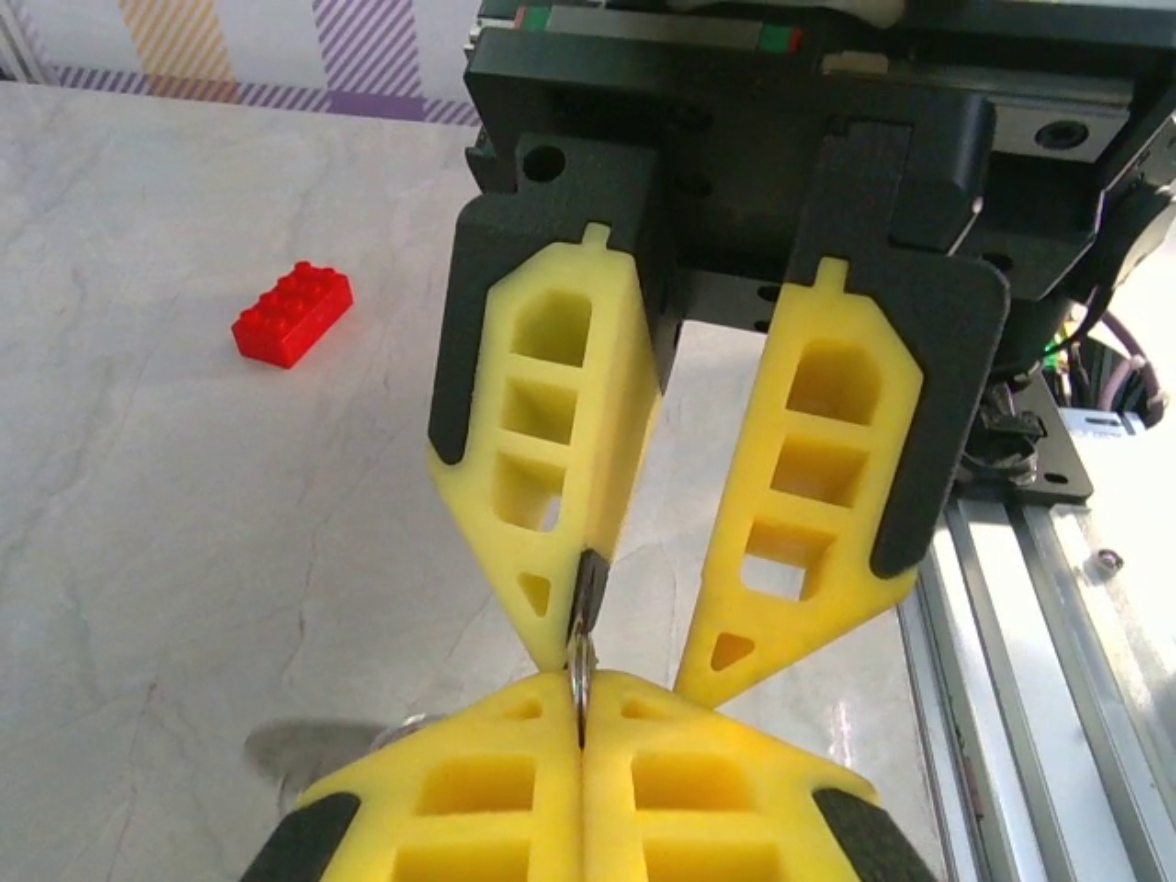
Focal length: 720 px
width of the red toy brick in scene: 3.5 cm
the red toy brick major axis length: 6.7 cm
